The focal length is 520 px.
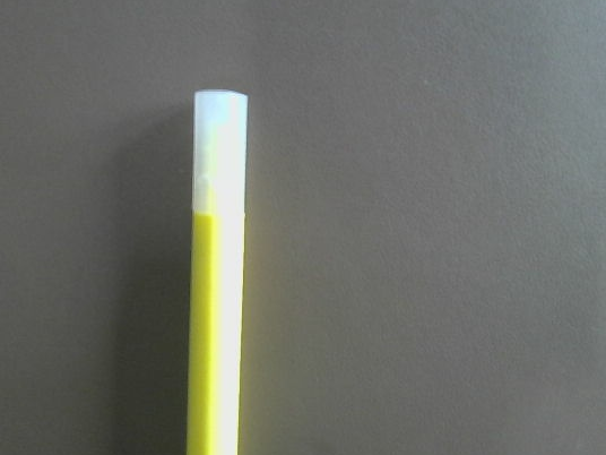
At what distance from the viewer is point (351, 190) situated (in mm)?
167

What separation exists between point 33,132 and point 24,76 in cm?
1.7

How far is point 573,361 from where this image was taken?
6.92 inches

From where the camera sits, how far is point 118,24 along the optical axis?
0.159 m

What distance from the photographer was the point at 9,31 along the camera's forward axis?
15.7 centimetres

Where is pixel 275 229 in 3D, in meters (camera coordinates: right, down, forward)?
(-0.009, 0.001, 0.167)

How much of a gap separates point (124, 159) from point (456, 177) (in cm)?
10.5

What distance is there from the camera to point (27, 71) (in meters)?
0.159

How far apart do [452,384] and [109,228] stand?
0.123m

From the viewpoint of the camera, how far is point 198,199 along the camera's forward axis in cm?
15.4

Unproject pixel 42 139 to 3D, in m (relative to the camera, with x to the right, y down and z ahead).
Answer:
(-0.080, -0.027, 0.161)

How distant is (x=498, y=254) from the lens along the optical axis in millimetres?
171

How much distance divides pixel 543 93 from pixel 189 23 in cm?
11.4

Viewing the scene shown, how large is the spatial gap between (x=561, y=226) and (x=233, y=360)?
0.114 metres

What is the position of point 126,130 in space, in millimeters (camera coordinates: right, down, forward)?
(-55, -30, 162)

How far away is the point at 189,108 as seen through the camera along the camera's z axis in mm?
162

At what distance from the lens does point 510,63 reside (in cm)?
16.5

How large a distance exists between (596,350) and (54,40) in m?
0.201
